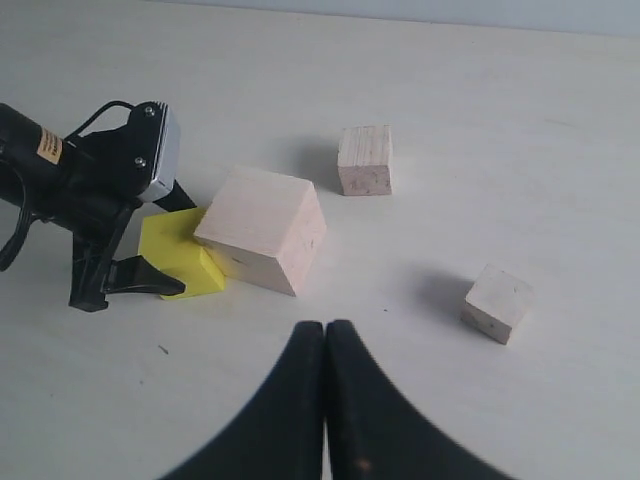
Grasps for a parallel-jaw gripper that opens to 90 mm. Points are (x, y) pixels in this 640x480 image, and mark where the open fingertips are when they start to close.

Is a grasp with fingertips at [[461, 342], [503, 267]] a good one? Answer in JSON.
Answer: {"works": true}

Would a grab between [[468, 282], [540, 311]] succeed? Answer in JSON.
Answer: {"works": true}

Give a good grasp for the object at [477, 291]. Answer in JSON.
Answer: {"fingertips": [[460, 290], [534, 331]]}

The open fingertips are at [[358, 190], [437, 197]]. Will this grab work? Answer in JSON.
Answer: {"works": false, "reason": "finger_hits_object"}

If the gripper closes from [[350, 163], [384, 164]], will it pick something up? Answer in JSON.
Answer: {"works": false, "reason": "too_narrow"}

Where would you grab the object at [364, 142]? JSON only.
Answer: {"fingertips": [[332, 167], [401, 163]]}

